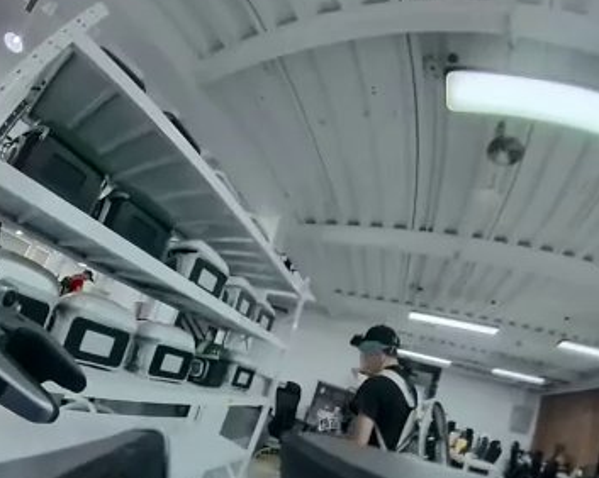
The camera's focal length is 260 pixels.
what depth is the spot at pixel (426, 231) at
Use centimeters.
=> 260.5
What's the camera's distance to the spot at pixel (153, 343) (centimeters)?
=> 85.9
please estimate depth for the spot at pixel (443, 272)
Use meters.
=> 3.088
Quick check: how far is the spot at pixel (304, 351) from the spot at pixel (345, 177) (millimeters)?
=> 4150
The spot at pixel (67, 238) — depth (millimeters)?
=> 696
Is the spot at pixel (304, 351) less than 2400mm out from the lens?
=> no
